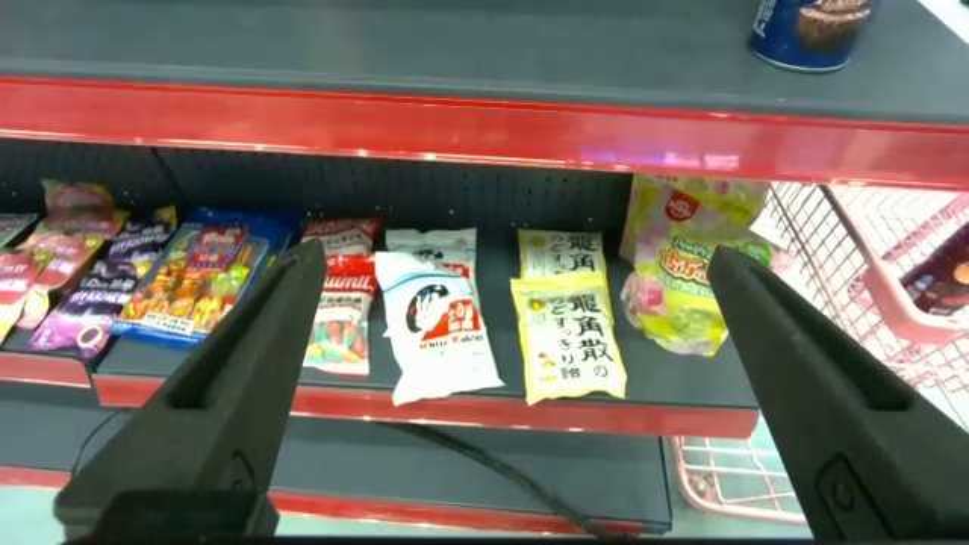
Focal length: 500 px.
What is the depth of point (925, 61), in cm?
33.9
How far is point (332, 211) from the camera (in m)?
0.76
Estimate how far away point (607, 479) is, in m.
0.90
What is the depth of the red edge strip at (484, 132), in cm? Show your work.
True size ≈ 3.6 cm
Opposite edges: (482, 163), (486, 102)
Apparent size = √((486 − 482)² + (163 − 102)²) = 61 px
Distance = focal length × true size ÷ apparent size = 500 × 3.6 ÷ 61 = 29.5 cm
